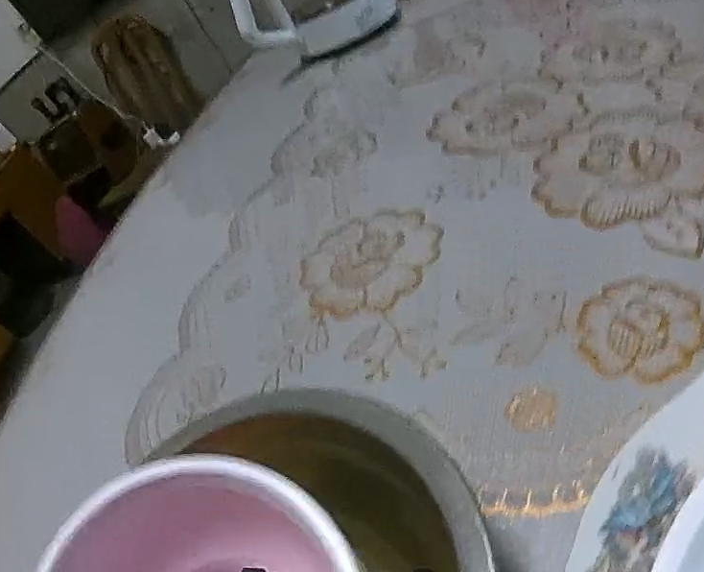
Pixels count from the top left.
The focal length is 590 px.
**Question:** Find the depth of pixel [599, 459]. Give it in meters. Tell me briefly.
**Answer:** Around 0.190 m.

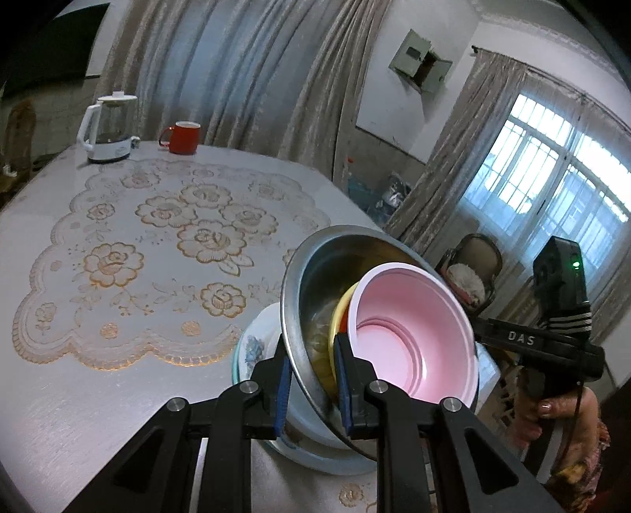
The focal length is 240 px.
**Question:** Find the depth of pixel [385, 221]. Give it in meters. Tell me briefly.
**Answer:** Around 2.614 m.

